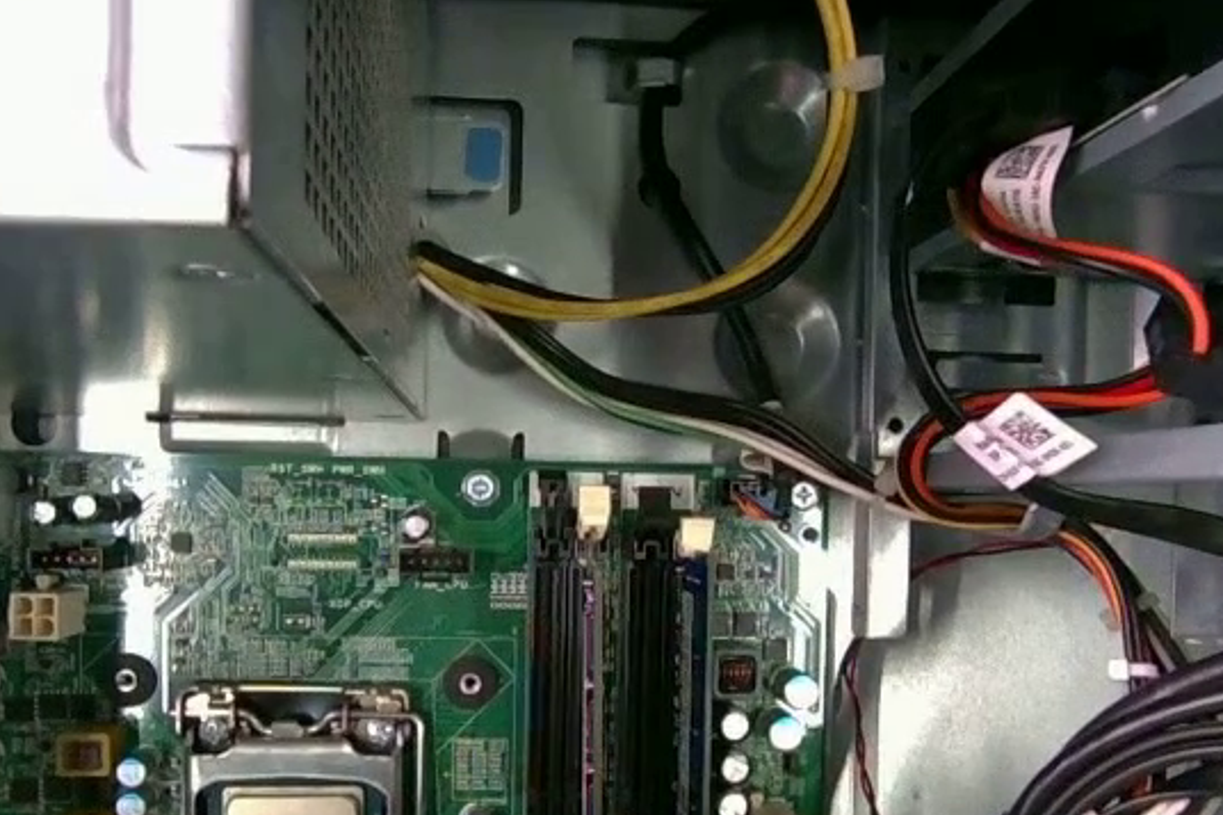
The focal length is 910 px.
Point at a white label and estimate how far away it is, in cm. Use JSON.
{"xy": [1018, 181], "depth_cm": 14.7}
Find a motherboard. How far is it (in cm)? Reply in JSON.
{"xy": [183, 729], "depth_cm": 19.4}
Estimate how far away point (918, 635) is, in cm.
22.3
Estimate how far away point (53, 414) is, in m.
0.199
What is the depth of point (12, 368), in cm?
13.2
